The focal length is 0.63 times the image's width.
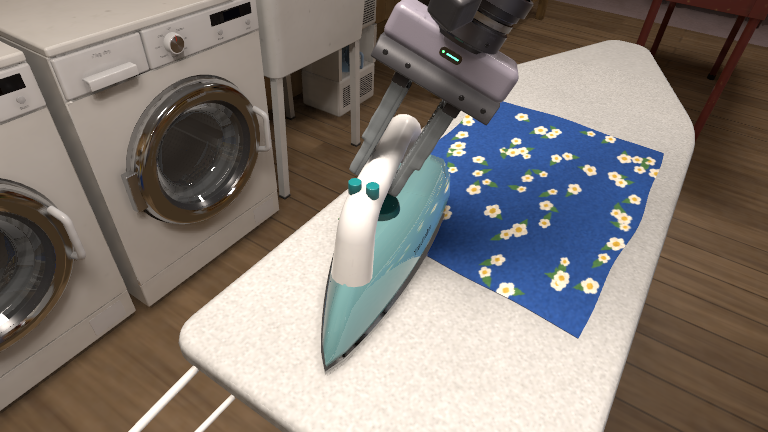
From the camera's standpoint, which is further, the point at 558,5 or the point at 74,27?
the point at 558,5

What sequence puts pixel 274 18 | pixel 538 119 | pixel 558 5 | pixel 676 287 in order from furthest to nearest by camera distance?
1. pixel 558 5
2. pixel 676 287
3. pixel 274 18
4. pixel 538 119

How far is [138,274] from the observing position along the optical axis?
146.4 cm

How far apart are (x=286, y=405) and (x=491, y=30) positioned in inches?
13.62

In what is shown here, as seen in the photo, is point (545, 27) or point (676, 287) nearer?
point (676, 287)

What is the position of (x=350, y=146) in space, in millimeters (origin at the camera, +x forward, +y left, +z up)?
(2349, 160, 331)

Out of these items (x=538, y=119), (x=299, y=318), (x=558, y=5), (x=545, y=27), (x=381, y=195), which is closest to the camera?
(x=381, y=195)

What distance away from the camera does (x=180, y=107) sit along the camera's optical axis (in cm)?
130.0

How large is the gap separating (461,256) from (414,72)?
0.244 m

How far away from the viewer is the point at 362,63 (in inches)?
97.31

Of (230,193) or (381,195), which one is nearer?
(381,195)

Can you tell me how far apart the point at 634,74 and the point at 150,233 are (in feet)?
4.305

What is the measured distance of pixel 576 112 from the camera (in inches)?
33.47

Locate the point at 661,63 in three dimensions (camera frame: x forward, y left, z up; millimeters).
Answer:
(3308, -1863, 1024)

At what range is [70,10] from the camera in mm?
1188

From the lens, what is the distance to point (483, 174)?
69.4 centimetres

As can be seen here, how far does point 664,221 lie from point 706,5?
196.9 centimetres

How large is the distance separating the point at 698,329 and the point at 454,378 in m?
1.528

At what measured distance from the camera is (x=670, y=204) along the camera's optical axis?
0.664 m

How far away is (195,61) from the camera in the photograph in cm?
134.0

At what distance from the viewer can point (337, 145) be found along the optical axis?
235.1 centimetres

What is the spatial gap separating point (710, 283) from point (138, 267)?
6.325 feet

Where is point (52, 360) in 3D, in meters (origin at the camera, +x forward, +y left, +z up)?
(1.355, 0.911, -0.397)
